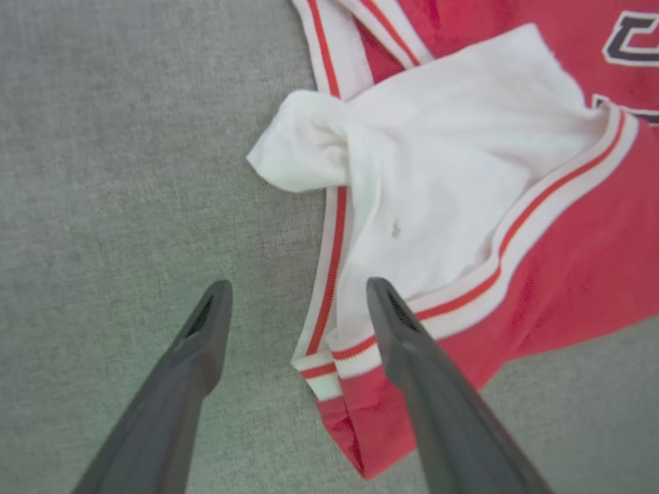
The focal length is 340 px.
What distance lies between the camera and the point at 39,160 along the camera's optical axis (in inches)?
5.12

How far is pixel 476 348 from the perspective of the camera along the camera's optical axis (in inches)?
5.86

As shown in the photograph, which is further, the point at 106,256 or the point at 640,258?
the point at 640,258

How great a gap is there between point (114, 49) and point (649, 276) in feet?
0.887

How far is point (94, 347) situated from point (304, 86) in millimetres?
142

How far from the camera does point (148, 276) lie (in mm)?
135

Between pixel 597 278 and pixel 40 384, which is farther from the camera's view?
pixel 597 278

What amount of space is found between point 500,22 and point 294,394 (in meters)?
0.198

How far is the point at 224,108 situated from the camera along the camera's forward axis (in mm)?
142

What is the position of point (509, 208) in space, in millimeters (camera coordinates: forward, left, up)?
(153, -78, 17)

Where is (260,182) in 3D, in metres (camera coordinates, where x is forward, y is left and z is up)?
(0.143, 0.030, 0.028)

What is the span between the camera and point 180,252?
0.137m

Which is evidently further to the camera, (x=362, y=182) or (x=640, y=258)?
(x=640, y=258)

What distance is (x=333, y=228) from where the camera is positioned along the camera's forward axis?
0.480 feet

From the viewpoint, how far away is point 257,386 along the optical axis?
0.142 meters

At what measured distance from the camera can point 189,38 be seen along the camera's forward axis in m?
0.142

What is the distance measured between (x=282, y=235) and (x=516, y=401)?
0.441ft

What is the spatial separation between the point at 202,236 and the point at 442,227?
10.0 centimetres

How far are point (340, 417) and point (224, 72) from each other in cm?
15.7

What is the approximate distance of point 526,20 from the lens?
0.165 meters

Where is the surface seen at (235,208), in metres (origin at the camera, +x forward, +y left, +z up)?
(0.141, 0.040, 0.017)
